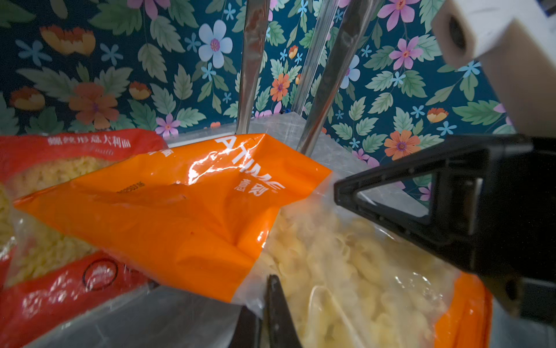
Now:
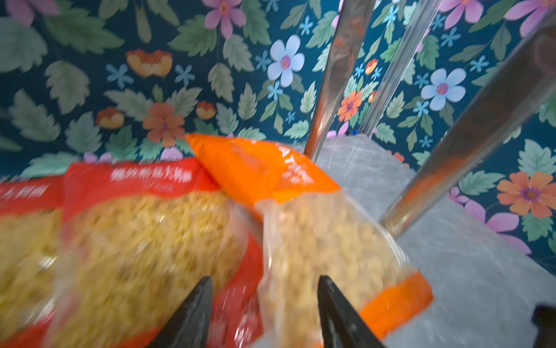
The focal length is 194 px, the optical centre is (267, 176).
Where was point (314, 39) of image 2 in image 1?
[238, 24]
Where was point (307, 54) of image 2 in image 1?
[235, 38]
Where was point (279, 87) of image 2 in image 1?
[212, 68]
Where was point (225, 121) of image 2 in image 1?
[161, 101]
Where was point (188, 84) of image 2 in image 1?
[116, 64]
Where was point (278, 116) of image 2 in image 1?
[215, 96]
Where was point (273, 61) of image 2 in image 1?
[202, 43]
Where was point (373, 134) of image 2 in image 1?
[303, 112]
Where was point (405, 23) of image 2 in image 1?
[315, 15]
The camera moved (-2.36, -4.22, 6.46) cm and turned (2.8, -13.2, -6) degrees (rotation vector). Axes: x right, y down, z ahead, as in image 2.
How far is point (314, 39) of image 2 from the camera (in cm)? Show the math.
Same point in image 1: (238, 24)
Lens distortion: small, but non-square pixels can throw off triangulation
Estimated depth ≈ 40.4 cm
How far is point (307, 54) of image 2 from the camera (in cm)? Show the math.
Same point in image 1: (235, 38)
Lens distortion: small, but non-square pixels can throw off triangulation
Estimated depth ≈ 41.6 cm
